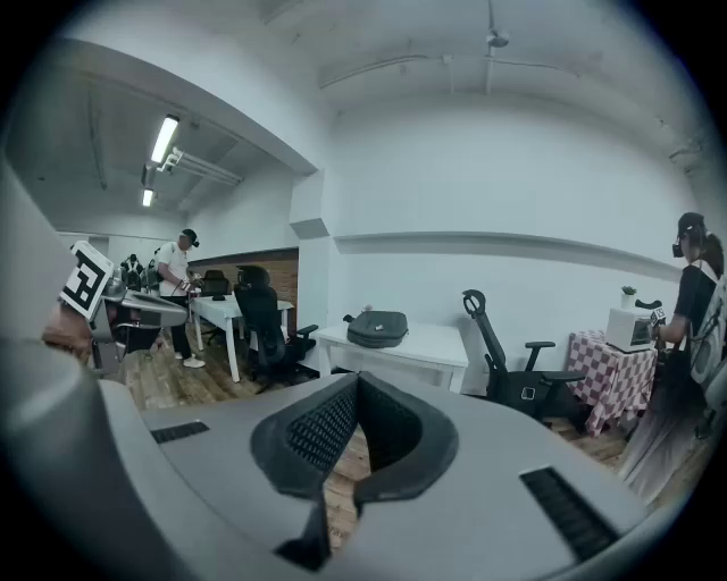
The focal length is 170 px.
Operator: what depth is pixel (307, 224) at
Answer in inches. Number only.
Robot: 60.5
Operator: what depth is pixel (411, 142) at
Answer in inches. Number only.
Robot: 50.1
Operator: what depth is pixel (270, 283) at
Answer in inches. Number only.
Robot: 86.2
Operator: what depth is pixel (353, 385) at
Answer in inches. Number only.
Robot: 3.9
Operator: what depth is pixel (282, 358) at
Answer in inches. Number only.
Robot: 47.2
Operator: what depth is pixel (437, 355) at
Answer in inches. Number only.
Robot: 27.8
